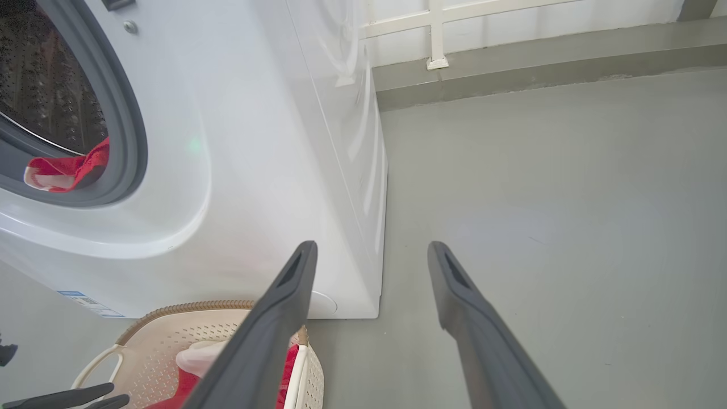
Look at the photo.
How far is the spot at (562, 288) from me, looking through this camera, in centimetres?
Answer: 39.0 cm.
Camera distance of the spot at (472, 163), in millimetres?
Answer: The spot at (472, 163) sits about 617 mm away.
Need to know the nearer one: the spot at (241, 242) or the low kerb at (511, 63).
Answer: The spot at (241, 242) is closest.
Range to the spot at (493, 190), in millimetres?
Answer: It's about 552 mm away.
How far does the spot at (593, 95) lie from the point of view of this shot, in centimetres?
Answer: Its depth is about 70.2 cm.
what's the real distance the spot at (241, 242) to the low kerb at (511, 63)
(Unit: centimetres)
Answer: That's roughly 84.1 cm.
